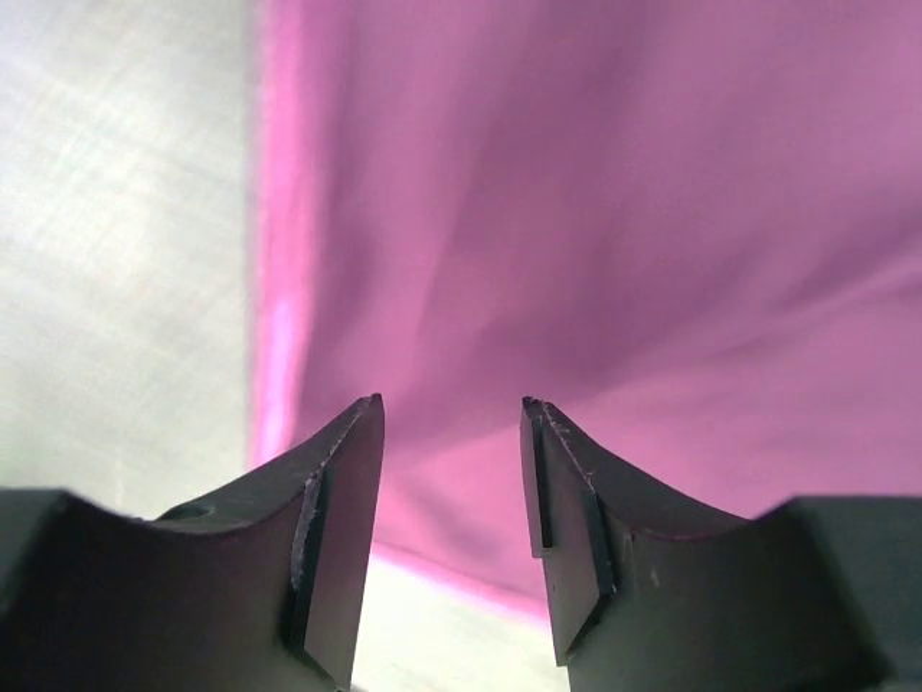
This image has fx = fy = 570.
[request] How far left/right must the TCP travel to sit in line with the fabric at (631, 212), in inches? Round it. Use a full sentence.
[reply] The side offset from the fingertips to the fabric at (631, 212) works out to 2 in to the right.
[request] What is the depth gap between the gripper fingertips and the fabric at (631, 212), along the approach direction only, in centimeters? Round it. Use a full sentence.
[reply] Along where the gripper points, the separation between its tips and the fabric at (631, 212) is 4 cm.
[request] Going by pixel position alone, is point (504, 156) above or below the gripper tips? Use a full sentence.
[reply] Point (504, 156) appears above the gripper tips in the shot.
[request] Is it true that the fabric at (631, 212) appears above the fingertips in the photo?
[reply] Yes.
